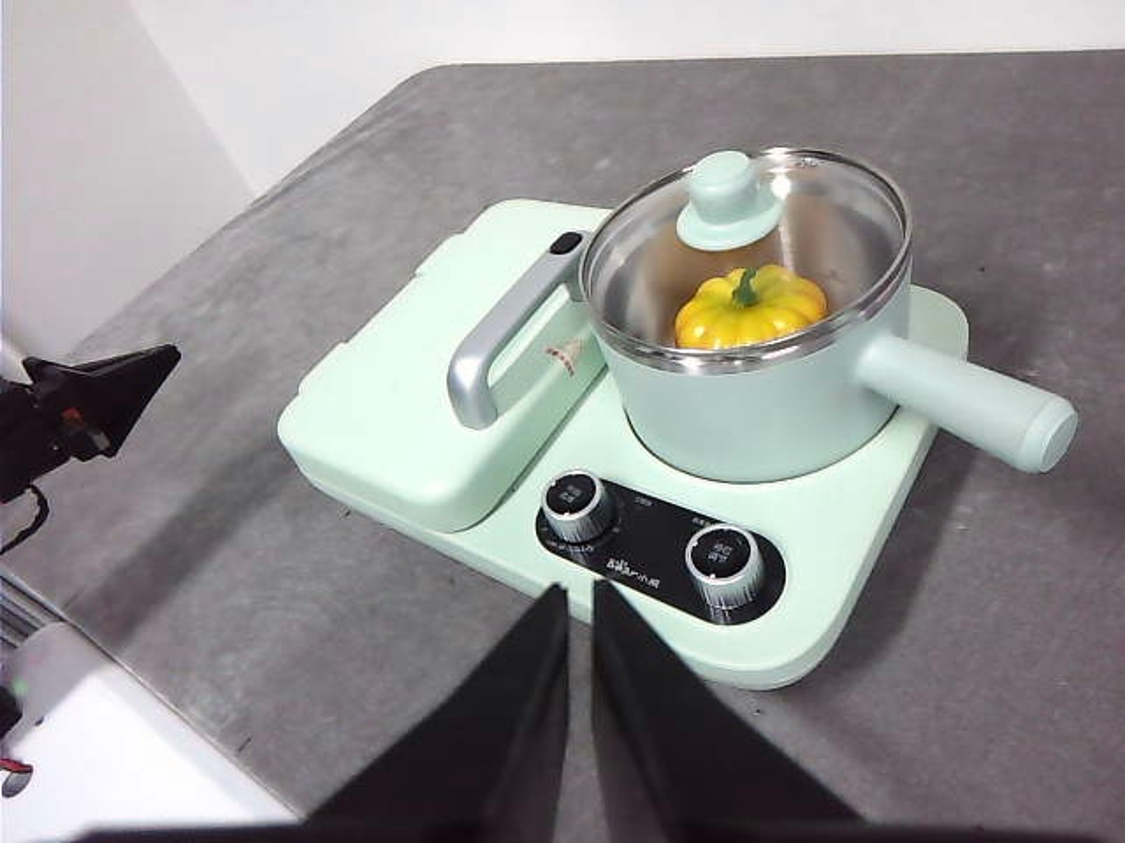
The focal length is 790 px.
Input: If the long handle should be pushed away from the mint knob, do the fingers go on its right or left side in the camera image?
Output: left
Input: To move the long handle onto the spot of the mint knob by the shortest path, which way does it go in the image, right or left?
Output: left
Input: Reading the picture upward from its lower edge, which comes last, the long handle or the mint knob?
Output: the mint knob
